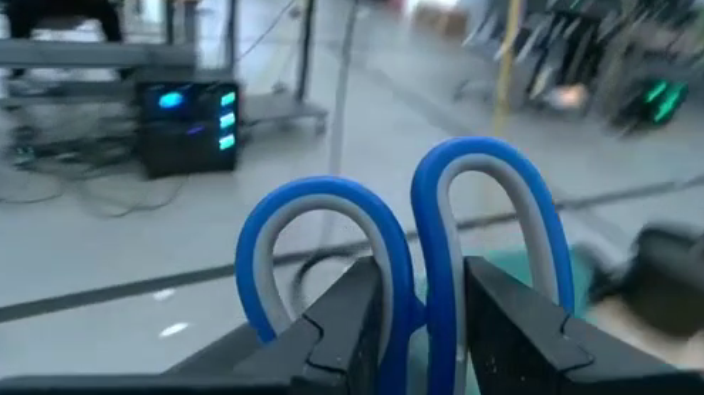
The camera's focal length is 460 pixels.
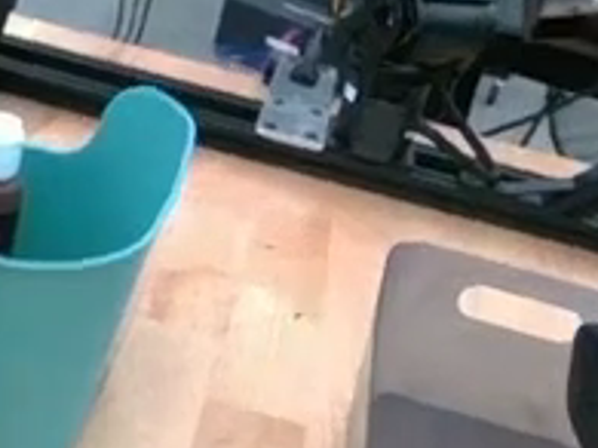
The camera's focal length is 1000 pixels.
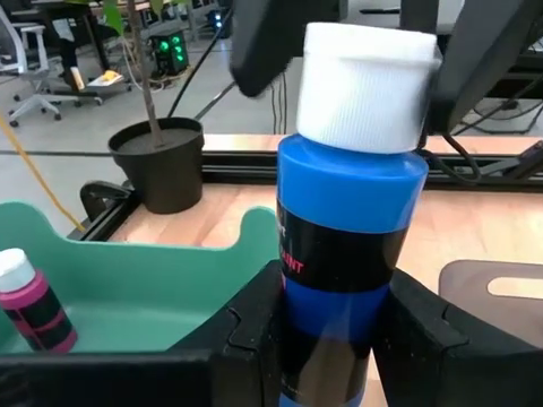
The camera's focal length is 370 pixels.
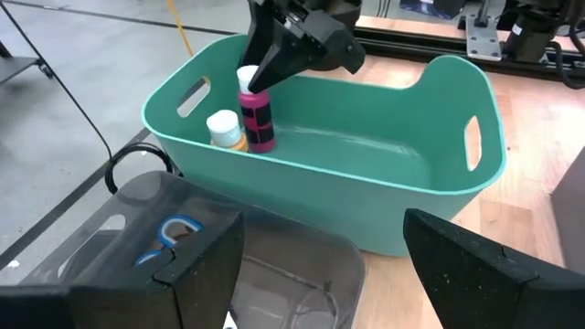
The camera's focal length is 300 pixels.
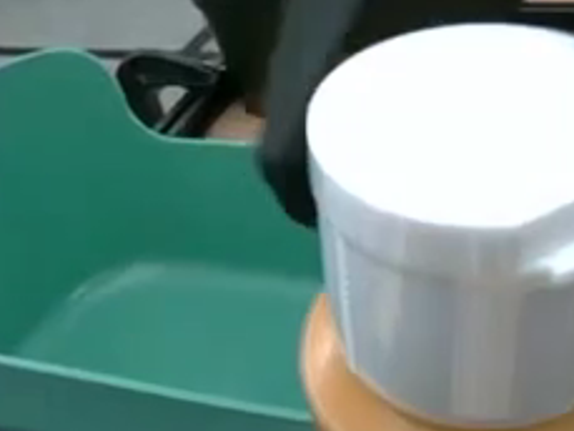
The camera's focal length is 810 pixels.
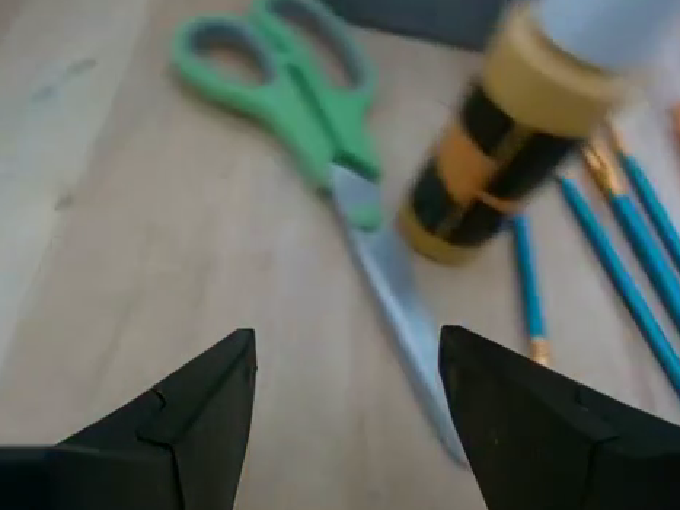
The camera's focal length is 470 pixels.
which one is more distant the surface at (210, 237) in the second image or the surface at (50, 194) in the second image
the surface at (210, 237) in the second image
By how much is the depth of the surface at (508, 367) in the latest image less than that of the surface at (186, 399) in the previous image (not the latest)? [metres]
0.12 m
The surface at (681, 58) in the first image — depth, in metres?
4.20 m
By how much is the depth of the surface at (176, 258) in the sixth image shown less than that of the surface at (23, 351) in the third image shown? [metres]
0.18 m
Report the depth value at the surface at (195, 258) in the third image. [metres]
0.31 m
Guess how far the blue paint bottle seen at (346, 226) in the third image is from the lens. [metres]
0.07 m
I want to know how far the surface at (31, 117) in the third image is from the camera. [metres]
3.65 m
